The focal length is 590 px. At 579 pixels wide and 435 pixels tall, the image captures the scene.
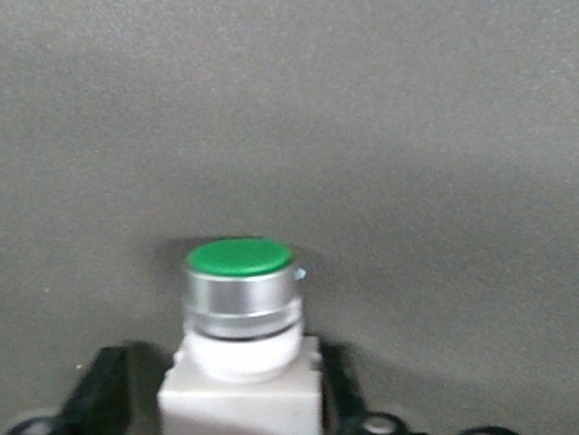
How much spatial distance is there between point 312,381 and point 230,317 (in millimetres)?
25

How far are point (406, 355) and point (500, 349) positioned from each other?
25 mm

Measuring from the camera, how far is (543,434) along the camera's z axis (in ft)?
0.55

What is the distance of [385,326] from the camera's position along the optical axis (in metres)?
0.16

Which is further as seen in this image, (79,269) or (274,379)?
(79,269)

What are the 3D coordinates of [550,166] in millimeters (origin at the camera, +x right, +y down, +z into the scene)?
(65, -13, 150)

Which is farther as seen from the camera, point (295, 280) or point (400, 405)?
point (400, 405)

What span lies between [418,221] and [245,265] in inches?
1.91

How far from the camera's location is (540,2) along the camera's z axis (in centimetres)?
14.0

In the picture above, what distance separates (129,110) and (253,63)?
34 millimetres

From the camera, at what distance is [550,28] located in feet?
0.46

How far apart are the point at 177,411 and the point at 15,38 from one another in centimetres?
10.0

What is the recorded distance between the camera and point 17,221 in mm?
156

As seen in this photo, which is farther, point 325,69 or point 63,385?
point 63,385

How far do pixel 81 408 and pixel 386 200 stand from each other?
88 mm

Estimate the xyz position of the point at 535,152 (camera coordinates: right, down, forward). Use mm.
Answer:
(61, -16, 149)

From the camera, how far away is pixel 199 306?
135mm

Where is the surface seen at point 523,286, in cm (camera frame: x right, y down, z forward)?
(6.1, 1.8, 15.8)

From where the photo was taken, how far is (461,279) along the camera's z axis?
15.8 cm

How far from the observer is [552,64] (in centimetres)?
14.4

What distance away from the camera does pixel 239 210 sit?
6.07 inches
